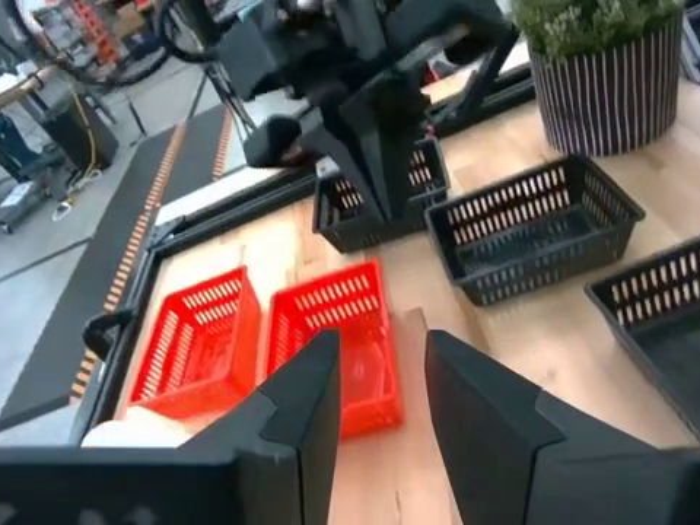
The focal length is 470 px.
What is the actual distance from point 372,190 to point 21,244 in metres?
4.40

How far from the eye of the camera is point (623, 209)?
0.38 meters

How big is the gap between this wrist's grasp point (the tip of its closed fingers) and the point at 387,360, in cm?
28.2

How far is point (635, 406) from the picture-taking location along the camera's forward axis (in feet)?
1.03

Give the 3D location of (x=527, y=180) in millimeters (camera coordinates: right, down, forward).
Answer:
(168, -78, 451)

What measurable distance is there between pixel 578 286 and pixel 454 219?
130 millimetres

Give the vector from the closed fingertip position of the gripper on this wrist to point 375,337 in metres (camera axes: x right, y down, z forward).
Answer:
(0.016, 0.050, 0.335)

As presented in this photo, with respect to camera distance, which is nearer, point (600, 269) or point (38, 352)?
point (600, 269)

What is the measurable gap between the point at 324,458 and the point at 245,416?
0.02m

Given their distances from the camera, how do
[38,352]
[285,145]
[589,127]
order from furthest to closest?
[38,352] → [589,127] → [285,145]

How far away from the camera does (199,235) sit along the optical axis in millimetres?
715

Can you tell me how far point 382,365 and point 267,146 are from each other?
0.21 meters

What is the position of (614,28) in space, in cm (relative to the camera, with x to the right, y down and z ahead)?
(22.4, -19.9, 40.4)

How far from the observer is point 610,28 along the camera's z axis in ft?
1.33

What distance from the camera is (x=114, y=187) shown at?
383.3 centimetres

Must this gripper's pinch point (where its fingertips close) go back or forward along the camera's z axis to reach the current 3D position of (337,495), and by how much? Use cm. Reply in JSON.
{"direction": "forward", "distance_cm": 24.0}

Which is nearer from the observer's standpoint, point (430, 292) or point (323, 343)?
point (323, 343)

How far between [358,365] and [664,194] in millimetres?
319

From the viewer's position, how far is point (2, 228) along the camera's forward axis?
13.932ft

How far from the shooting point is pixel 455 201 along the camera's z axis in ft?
1.51

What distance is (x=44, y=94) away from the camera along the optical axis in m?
4.22

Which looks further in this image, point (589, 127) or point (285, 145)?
point (589, 127)

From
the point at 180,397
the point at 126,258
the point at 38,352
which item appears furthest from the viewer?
the point at 126,258

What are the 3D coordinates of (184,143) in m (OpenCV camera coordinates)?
(-1.361, -0.974, 3.848)

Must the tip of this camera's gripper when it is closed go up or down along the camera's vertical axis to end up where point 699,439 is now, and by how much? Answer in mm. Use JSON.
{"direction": "down", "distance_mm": 83}

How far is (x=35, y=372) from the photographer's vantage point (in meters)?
2.31

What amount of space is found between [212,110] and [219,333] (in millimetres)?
4016
